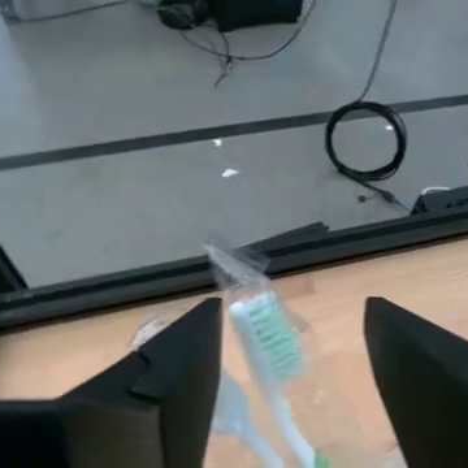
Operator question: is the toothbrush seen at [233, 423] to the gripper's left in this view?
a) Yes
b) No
a
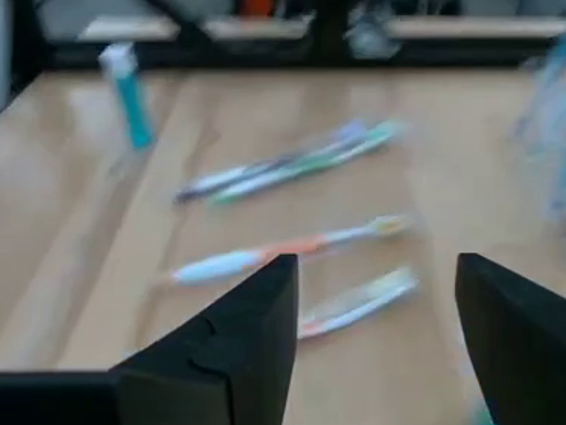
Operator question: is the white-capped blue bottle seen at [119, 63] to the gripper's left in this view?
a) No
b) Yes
b
